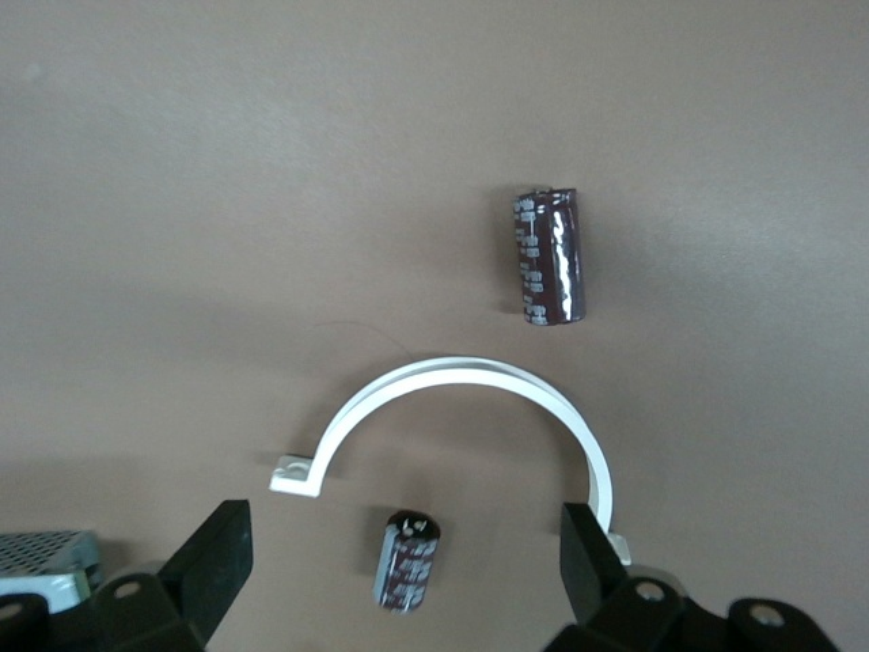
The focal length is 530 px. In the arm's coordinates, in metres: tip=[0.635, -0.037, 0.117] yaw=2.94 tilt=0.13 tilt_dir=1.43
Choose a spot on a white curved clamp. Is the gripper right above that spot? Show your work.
White curved clamp: at (462, 381)
Where the gripper would land: (417, 397)
Error right in the picture: about 0.023 m
Error up in the picture: about 0.016 m
Picture right, in the arm's axes = (cos(yaw), sin(yaw)) = (cos(2.94), sin(2.94)) = (-0.980, 0.200)
Picture up, in the arm's axes = (-sin(yaw), cos(yaw)) = (-0.200, -0.980)
Move = error right * picture right + error up * picture up = 0.023 * (-0.980, 0.200) + 0.016 * (-0.200, -0.980) = (-0.026, -0.011) m
Target = tip + move = (0.635, -0.037) + (-0.026, -0.011) = (0.609, -0.048) m
Length of the move = sqrt((-0.026)^2 + (-0.011)^2) = 0.028 m
Lined up (within 0.02 m)? 0.028 >= 0.02, so no
